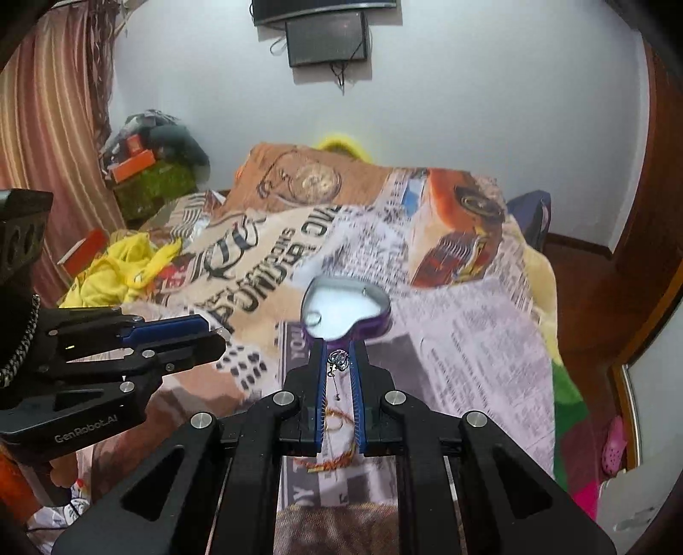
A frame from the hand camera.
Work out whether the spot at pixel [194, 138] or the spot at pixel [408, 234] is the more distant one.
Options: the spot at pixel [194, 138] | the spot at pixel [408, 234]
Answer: the spot at pixel [194, 138]
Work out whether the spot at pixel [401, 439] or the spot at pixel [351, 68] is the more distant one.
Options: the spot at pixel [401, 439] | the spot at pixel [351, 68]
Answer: the spot at pixel [351, 68]
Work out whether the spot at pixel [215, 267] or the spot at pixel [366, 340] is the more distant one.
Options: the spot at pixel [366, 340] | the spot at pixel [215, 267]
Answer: the spot at pixel [215, 267]
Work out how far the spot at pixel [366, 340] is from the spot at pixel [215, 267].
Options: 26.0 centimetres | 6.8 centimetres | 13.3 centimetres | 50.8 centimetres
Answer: 26.0 centimetres
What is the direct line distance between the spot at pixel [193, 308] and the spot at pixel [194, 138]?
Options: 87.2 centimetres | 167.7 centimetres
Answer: 167.7 centimetres
